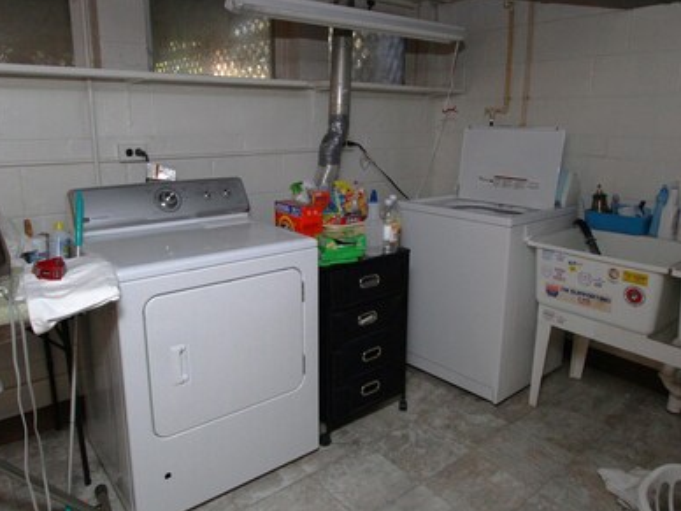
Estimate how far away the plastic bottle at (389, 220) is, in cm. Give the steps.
Edge pixels: (390, 194), (391, 252)
Real span: about 26.9 cm
Span in pixels = sqrt((391 - 390)^2 + (252 - 194)^2) = 58 px
Focal length: about 510 px
Depth = focal length * real span / span in pixels = 510 * 26.9 / 58 = 236.5 cm
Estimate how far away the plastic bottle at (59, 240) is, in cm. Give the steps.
Edge pixels: (60, 221), (59, 257)
Real span: about 12.6 cm
Span in pixels = sqrt((60 - 59)^2 + (257 - 221)^2) = 36 px
Depth = focal length * real span / span in pixels = 510 * 12.6 / 36 = 178.5 cm
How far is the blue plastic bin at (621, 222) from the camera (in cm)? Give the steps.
Edge pixels: (584, 220), (650, 226)
Real span: about 33.0 cm
Span in pixels = sqrt((650 - 584)^2 + (226 - 220)^2) = 66 px
Depth = focal length * real span / span in pixels = 510 * 33.0 / 66 = 255.0 cm
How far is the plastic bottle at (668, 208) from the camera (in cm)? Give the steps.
Edge pixels: (673, 184), (664, 239)
Real span: about 26.5 cm
Span in pixels = sqrt((673 - 664)^2 + (239 - 184)^2) = 56 px
Depth = focal length * real span / span in pixels = 510 * 26.5 / 56 = 241.3 cm
